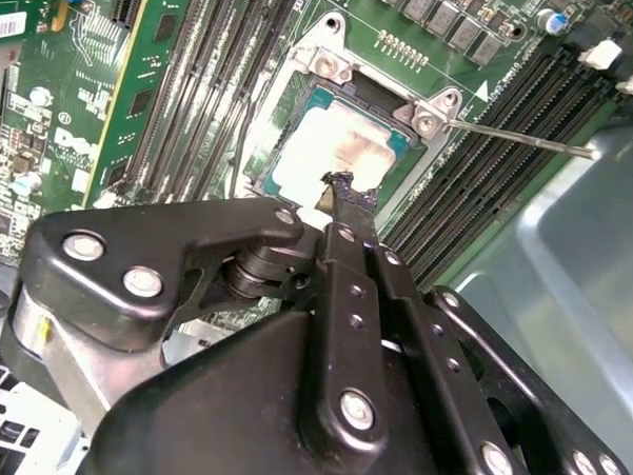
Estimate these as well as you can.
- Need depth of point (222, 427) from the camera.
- ~5.7 cm.
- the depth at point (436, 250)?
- ~21.1 cm.
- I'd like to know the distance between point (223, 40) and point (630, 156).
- ~16.4 cm.
